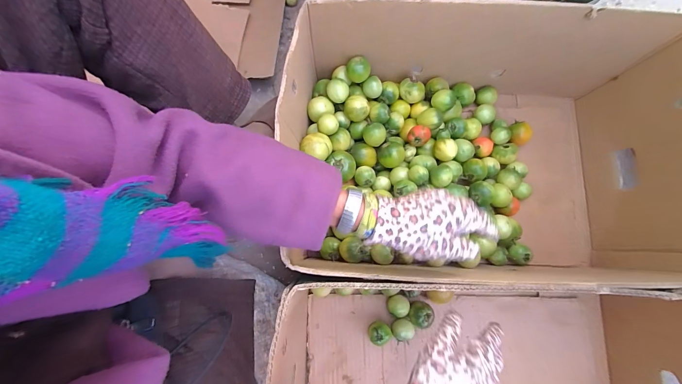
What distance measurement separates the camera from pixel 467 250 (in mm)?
315

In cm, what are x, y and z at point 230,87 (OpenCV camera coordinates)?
(-15.3, -14.5, 40.6)

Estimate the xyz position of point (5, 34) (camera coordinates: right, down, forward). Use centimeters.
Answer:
(-26.9, -12.6, 23.4)

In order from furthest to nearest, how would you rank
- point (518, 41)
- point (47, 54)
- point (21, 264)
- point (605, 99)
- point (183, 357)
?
point (605, 99), point (518, 41), point (183, 357), point (47, 54), point (21, 264)

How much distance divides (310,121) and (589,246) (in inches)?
20.92

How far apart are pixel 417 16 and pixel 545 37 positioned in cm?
20.5

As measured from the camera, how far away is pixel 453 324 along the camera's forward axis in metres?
0.341

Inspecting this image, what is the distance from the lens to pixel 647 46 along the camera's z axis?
437 mm

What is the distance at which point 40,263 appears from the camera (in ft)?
0.363

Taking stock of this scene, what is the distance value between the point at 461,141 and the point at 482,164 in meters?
0.054

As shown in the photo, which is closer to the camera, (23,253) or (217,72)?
(23,253)

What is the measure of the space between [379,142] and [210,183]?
302 mm

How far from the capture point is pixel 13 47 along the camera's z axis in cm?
24.2

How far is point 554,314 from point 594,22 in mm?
449

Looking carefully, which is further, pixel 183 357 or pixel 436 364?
pixel 183 357

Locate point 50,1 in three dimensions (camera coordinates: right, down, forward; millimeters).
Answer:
(-226, -148, 228)

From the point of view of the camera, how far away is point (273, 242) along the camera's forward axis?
0.947 ft

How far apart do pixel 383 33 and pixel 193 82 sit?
269 mm

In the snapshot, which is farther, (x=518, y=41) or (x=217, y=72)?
(x=518, y=41)

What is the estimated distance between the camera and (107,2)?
0.829 feet

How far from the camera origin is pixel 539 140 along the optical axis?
56.2 cm

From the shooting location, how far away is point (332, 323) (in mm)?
494

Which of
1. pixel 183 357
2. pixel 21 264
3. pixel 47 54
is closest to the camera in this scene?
pixel 21 264
